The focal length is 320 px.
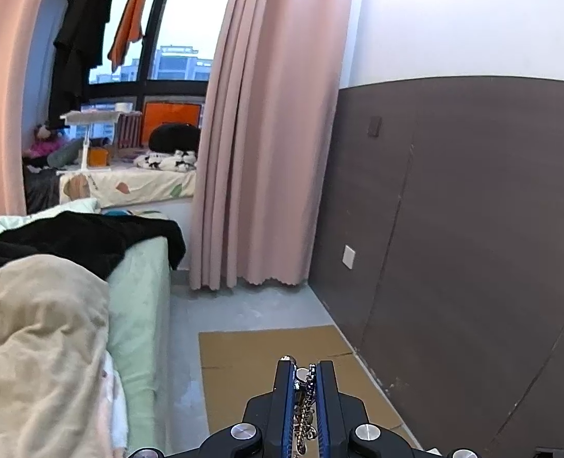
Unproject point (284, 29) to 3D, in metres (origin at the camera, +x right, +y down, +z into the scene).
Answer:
(-0.008, -0.984, 1.323)

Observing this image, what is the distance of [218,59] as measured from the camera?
4.237 ft

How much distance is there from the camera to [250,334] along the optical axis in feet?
4.479

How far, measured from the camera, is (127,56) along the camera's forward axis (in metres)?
2.003

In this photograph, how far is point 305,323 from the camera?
4.926ft

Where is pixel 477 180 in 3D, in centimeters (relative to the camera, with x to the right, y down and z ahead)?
(53.3, -15.6, 75.5)

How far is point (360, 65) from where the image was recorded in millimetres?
1446

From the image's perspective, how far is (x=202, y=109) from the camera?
217.9 cm

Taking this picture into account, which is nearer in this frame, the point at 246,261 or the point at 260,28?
the point at 260,28

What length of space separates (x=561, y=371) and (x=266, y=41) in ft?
5.486

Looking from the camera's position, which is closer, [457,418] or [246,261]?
[457,418]

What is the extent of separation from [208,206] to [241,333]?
61.7cm

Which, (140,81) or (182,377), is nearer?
(182,377)

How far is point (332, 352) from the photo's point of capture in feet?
4.259

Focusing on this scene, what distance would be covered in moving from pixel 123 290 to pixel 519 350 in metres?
1.050

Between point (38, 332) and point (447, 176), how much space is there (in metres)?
1.100

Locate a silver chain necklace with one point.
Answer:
[303, 409]

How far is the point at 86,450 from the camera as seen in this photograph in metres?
0.303
